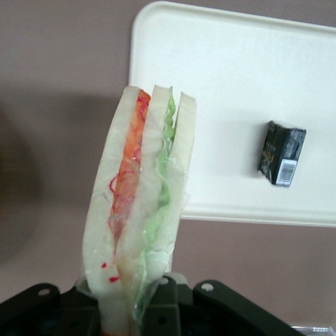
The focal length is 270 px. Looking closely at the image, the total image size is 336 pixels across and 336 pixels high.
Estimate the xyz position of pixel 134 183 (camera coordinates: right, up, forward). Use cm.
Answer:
(-1.8, -0.8, 14.3)

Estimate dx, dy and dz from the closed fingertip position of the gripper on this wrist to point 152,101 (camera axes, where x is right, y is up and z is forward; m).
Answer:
(0.000, 0.096, 0.008)

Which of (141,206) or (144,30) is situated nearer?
(141,206)

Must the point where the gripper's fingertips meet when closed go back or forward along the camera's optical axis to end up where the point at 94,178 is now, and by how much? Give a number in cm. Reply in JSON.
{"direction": "forward", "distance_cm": 21.5}

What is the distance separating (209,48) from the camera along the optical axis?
0.333m

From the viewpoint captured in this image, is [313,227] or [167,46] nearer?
[167,46]

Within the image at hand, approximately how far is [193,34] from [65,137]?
207mm

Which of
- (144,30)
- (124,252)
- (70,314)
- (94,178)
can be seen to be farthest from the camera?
(94,178)

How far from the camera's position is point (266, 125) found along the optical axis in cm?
36.6

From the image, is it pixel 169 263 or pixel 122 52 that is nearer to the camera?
pixel 169 263

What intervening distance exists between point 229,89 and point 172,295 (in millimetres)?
298

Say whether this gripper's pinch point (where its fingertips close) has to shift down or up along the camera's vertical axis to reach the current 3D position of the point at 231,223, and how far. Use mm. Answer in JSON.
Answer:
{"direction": "down", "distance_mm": 31}

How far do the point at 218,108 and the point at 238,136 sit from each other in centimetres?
4.7

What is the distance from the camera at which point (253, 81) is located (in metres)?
0.349

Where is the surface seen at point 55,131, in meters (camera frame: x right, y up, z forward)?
(-0.147, 0.047, 0.354)

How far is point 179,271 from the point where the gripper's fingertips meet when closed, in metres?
0.296

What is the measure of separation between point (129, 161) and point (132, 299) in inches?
2.71

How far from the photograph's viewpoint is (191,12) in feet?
1.051

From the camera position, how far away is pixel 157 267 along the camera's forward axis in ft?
0.418

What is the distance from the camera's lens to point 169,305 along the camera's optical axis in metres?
0.092

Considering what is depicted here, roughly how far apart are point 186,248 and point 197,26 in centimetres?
31.1

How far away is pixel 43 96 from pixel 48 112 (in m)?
0.020

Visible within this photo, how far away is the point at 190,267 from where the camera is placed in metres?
0.434

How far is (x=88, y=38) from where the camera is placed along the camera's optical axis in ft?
1.062

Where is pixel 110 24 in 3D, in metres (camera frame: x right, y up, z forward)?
(-0.067, 0.168, 0.320)

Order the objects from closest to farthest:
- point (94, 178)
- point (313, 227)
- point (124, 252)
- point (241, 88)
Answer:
point (124, 252) < point (241, 88) < point (94, 178) < point (313, 227)

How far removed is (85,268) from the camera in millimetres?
122
